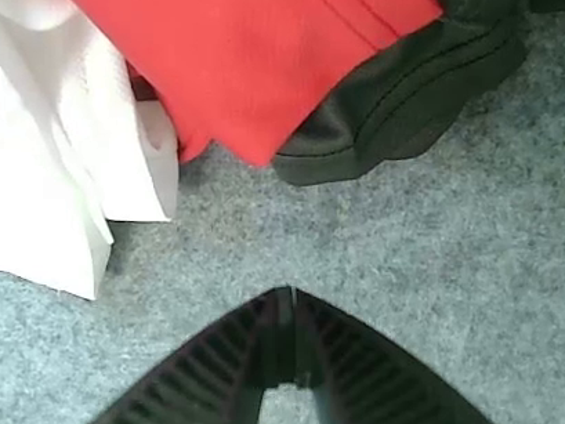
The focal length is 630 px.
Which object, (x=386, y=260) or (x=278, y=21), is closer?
(x=278, y=21)

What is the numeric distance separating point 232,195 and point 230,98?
0.187ft

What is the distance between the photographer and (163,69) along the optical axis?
137 mm

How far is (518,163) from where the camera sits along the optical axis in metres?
0.178

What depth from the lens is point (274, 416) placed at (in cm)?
20.1

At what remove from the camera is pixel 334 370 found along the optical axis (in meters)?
0.108

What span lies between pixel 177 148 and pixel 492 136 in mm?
90

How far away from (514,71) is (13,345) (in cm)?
17.3

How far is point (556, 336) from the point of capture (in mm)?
185

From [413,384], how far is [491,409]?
0.104 meters

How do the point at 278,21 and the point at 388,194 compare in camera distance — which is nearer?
the point at 278,21

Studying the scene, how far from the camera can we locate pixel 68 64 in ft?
0.492

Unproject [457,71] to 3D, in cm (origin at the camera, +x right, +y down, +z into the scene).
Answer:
(4.6, -3.7, 16.1)

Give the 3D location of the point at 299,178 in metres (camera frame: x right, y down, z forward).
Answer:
(0.005, -0.009, 0.170)

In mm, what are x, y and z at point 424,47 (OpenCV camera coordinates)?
(35, -41, 153)

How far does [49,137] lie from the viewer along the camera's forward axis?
0.505ft

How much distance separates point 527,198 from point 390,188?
0.040 m

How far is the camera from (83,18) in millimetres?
142

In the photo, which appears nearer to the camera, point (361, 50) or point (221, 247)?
point (361, 50)

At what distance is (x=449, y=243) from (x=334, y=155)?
49mm

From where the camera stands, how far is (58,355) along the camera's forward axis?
20.6cm
